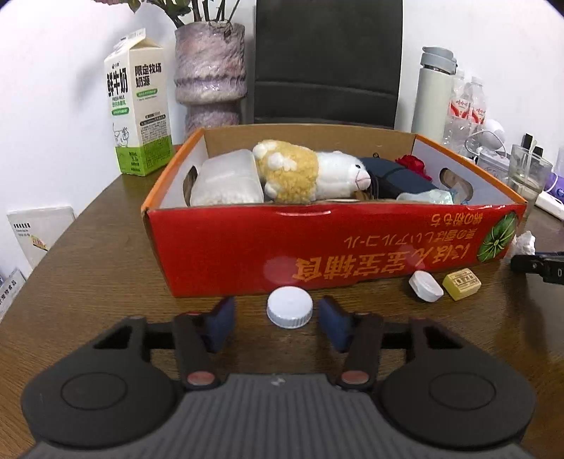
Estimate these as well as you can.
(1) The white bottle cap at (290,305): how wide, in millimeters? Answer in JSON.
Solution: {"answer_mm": 28}
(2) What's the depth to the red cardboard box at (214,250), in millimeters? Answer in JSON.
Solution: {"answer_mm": 150}
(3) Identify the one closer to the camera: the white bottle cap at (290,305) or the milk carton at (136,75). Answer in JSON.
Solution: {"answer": "white bottle cap"}
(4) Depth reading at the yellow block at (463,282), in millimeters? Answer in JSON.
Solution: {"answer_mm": 172}
